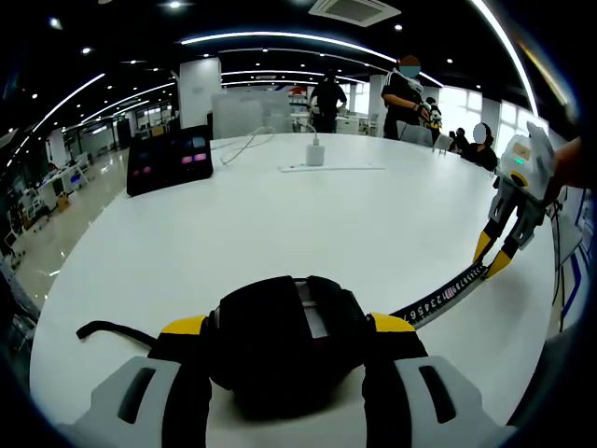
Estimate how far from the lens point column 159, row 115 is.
381.5 cm
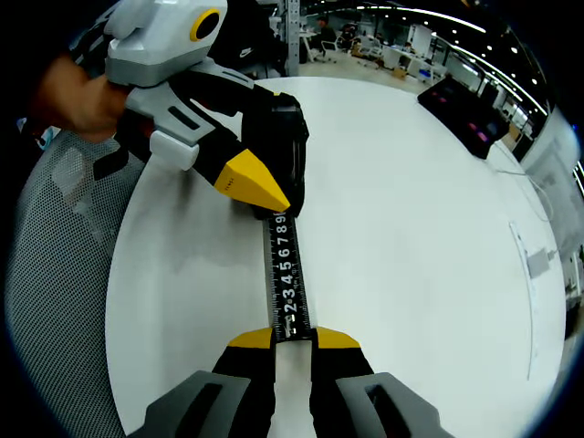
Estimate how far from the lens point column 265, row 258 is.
14.3 cm
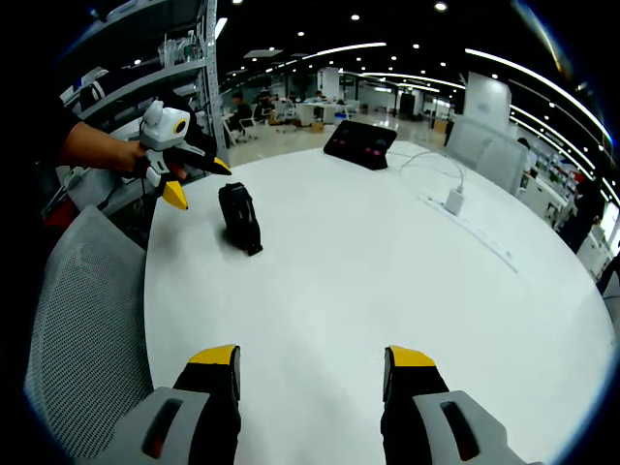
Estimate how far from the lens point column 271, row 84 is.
405.7 cm
